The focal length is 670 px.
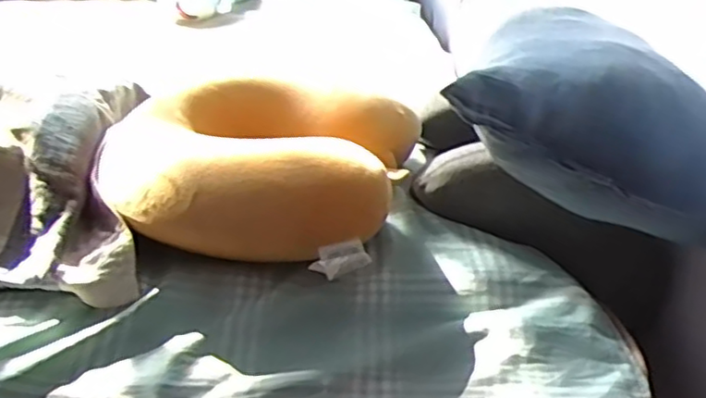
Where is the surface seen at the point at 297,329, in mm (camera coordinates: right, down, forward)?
(-42, 97, 502)

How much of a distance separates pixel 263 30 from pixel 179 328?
0.952m

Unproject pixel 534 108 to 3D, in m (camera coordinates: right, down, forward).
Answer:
(0.115, -0.057, 0.426)

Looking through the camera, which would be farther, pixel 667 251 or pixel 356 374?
pixel 667 251

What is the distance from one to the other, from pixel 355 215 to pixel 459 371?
0.508 feet

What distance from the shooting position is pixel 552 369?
48.5cm

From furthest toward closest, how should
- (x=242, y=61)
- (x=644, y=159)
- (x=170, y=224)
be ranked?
(x=242, y=61) > (x=170, y=224) > (x=644, y=159)

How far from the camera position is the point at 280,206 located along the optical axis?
0.528 meters

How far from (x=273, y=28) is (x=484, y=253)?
925 mm

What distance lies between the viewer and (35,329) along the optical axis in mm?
493

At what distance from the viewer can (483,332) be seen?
50.2 cm

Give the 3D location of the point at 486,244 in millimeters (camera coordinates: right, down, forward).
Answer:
(114, 39, 575)

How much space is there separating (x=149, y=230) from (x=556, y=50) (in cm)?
33.7

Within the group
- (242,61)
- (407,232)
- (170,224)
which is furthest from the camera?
(242,61)

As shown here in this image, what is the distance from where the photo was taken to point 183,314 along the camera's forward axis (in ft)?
1.648

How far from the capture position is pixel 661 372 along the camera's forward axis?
2.091 ft

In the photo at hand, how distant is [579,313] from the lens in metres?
0.523

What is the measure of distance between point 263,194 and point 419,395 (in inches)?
7.39

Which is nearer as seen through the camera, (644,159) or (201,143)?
(644,159)

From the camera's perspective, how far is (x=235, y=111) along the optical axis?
0.650 m

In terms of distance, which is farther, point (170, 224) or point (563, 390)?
point (170, 224)

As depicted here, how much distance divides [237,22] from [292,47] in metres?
0.135

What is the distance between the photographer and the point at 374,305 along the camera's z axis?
1.705 feet
